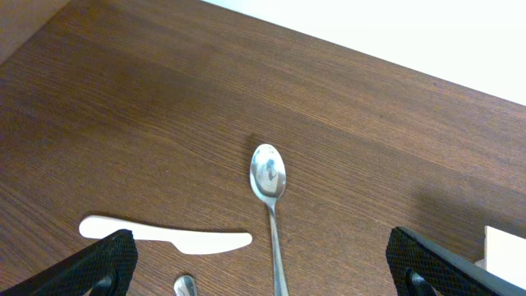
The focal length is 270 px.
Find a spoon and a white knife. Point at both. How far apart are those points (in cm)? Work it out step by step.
Spoon: at (267, 167), depth: about 29.6 cm
White knife: at (196, 242), depth: about 27.6 cm
Gap across the image: about 10.7 cm
Depth gap = 29.6 - 27.6 = 2.0 cm
Straight-line distance = sqrt(gap across the image^2 + depth gap^2) = sqrt(10.7^2 + 2.0^2) = 10.9 cm
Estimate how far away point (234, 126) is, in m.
0.342
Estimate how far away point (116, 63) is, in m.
0.377
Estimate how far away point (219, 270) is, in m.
0.268
